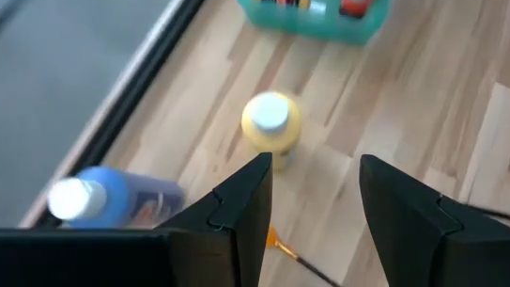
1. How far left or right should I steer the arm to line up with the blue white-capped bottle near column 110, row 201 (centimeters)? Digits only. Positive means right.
-14.4
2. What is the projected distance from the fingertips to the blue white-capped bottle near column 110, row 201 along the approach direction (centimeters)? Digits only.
9.4
